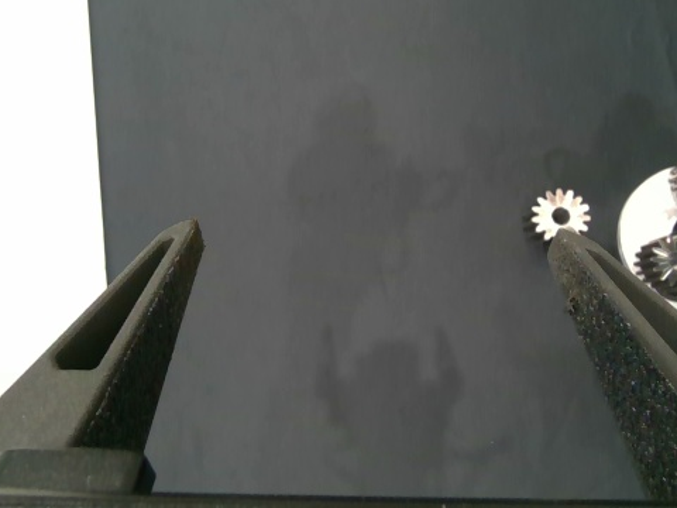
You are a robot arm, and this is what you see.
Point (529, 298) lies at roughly 0.429 m from the camera.
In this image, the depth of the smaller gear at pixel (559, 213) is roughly 0.416 m.
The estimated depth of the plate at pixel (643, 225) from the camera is 0.419 m.
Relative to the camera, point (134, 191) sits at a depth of 0.489 m.
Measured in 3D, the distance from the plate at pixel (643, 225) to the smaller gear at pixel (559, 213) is 0.081 m.
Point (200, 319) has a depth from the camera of 0.463 m.
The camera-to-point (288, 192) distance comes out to 0.470 m.
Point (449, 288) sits 0.439 m from the camera.
